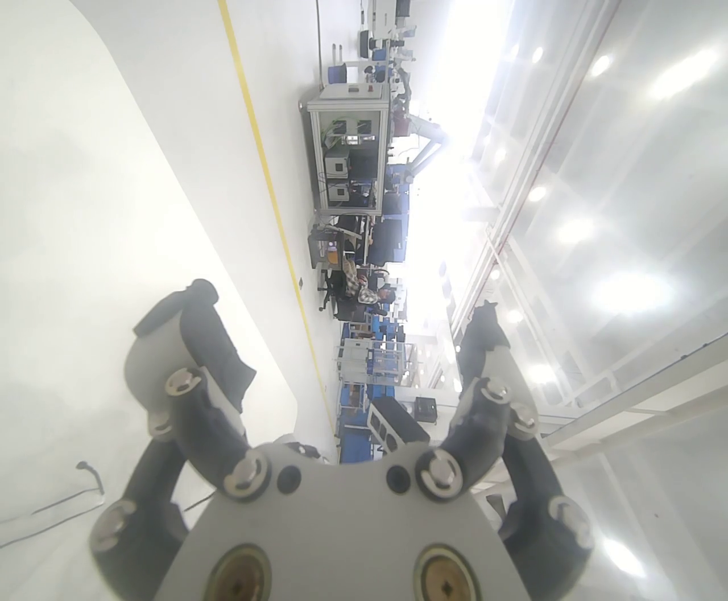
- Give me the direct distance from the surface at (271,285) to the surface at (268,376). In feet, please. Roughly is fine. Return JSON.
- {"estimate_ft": 5}
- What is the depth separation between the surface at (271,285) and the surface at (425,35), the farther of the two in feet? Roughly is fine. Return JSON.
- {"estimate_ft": 9}
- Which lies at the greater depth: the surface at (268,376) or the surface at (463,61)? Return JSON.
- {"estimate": "surface at (463,61)"}
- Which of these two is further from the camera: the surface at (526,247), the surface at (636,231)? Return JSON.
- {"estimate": "surface at (526,247)"}
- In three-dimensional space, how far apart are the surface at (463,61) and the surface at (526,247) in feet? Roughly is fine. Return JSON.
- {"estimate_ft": 13}
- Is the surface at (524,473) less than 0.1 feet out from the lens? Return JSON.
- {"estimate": false}
